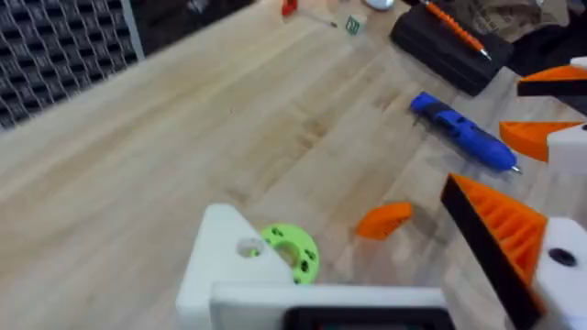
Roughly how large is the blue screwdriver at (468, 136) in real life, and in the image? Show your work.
True size ≈ 23.5 cm
Edge pixels: (413, 99), (520, 172)
Apparent size = sqrt((520 - 413)^2 + (172 - 99)^2) = 130 px
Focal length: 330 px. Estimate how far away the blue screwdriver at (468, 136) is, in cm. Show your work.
Depth = focal length * true size / apparent size = 330 * 23.5 / 130 = 59.7 cm
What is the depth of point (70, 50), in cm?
89.8
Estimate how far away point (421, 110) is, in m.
0.625
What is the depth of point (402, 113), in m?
0.639
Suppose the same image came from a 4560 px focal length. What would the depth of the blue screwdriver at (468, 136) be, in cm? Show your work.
Depth = focal length * true size / apparent size = 4560 * 23.5 / 130 = 824.3 cm
